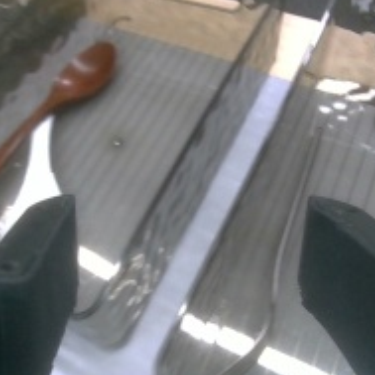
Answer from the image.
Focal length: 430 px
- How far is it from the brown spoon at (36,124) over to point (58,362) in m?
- 0.165 m
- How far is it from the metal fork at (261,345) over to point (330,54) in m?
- 0.210 m
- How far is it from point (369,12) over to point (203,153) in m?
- 0.146 m
